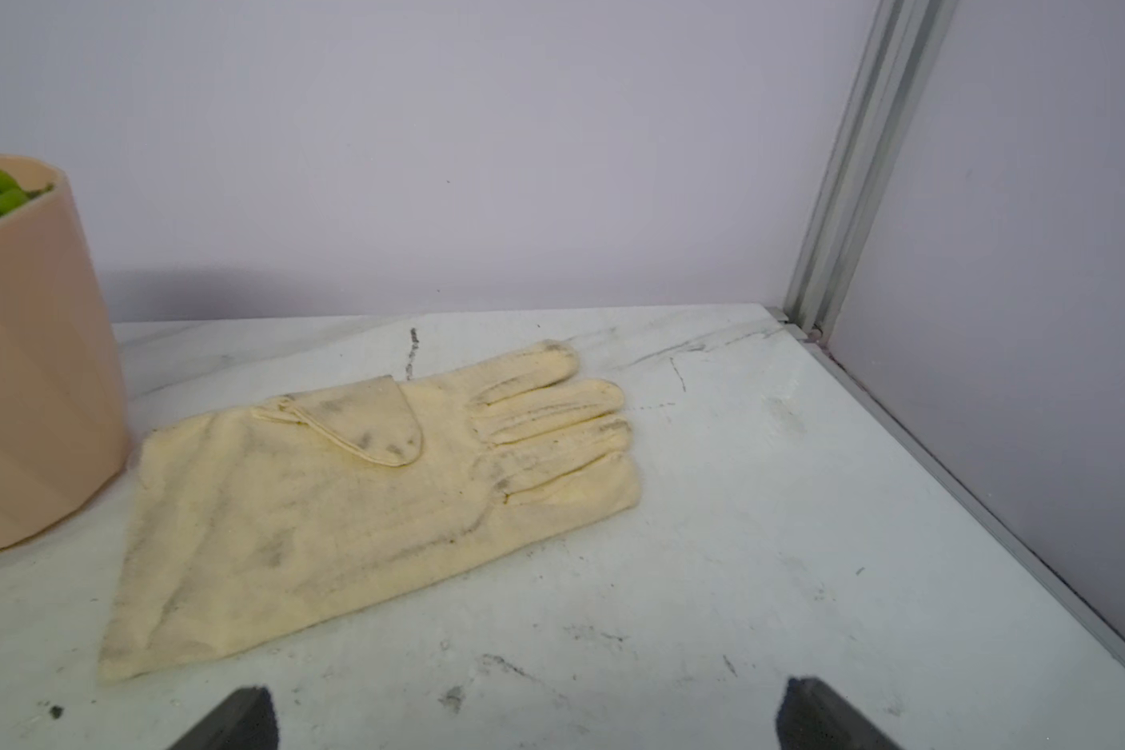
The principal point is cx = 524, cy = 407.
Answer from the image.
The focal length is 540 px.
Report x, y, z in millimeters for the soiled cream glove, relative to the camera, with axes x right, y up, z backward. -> -73, -46, -244
